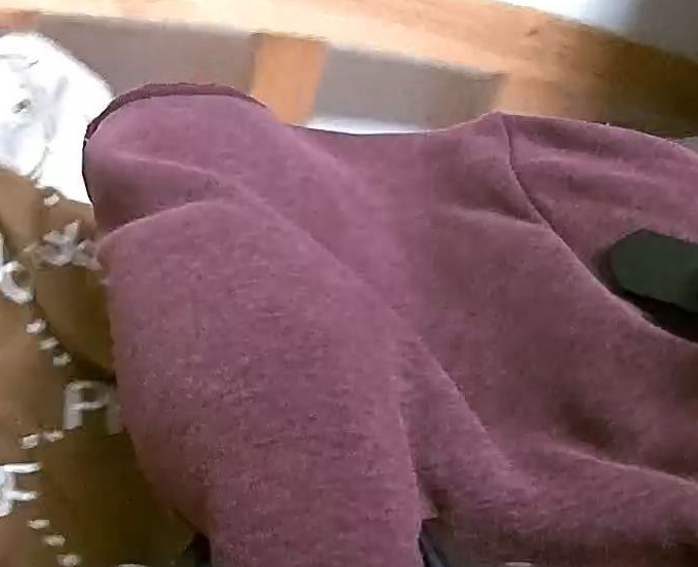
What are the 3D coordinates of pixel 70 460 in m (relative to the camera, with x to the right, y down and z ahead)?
(-0.106, 0.066, 0.272)

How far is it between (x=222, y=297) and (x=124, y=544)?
5.90 inches

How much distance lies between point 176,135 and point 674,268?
12.9cm

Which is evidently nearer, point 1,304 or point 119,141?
point 119,141

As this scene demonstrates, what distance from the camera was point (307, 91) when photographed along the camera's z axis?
51.0cm

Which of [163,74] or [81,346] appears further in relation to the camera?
[163,74]

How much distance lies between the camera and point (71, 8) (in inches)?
16.71

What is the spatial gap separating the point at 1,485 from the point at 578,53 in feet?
1.679

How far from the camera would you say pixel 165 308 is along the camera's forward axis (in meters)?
0.142

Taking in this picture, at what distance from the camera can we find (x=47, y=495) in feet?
0.838

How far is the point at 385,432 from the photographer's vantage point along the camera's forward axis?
131 mm

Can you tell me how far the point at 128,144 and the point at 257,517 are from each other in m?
0.104

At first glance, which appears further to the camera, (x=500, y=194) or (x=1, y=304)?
(x=1, y=304)

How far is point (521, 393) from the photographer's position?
0.551ft

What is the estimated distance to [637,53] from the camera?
59.2 centimetres

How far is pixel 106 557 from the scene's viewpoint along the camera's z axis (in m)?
0.243

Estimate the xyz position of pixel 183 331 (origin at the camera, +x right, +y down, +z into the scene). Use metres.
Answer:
(-0.030, 0.009, 0.139)
